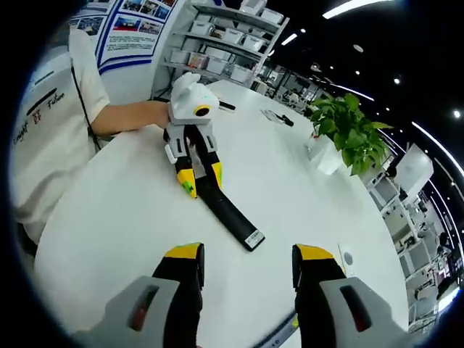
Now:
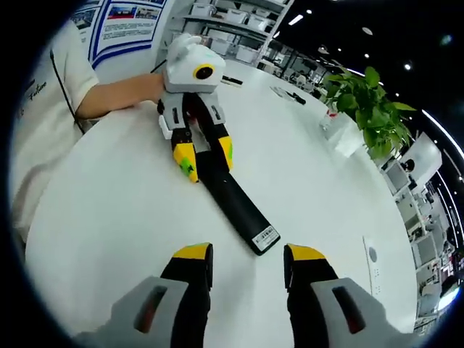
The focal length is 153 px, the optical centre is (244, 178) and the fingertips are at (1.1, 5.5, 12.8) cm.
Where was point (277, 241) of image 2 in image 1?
[262, 241]
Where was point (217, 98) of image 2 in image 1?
[211, 128]
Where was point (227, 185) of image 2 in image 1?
[222, 203]
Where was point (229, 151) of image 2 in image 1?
[220, 173]
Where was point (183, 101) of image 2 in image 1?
[184, 131]
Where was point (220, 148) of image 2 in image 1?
[213, 172]
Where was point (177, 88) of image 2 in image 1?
[180, 122]
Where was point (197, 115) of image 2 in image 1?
[195, 142]
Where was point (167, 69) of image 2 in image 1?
[171, 103]
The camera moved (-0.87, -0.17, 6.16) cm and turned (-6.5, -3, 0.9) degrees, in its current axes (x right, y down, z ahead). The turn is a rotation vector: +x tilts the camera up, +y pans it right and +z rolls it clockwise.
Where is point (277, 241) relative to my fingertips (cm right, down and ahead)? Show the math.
In image 1: (262, 241)
Lens distortion: small
Corrected for the turn = (262, 241) rotated by (6.5, 3, -0.9) degrees = (270, 222)
Parallax in y = 222 - 241 = -19 px
Pixels from centre = 222 - 178 = 44 px
Depth = (focal length × move down - pixels from centre × move ahead) / parallax = (153 × (-0.17) - 44 × 6.16) / (-19) = (-26.01 - 271.04) / (-19) = -297.05 / (-19) = 15.6 cm
Right of the camera ≈ 3.6 cm
Down from the camera ≈ 7.0 cm
From the fingertips = (right, down, depth) - fingertips = (3.6, 7.0, 15.6) - (1.1, 5.5, 12.8) = (2.5, 1.5, 2.8) cm
Between the fingers? no
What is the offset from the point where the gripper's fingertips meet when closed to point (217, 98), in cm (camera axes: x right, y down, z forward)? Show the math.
In image 1: (211, 128)
Lens distortion: too large to triangulate
Estimated depth ≈ 21.5 cm
Right of the camera ≈ -4.3 cm
Down from the camera ≈ -12.5 cm
From the fingertips = (right, down, depth) - fingertips = (-4.3, -12.5, 21.5) - (1.1, 5.5, 12.8) = (-5.4, -18.0, 8.7) cm
Between the fingers? no
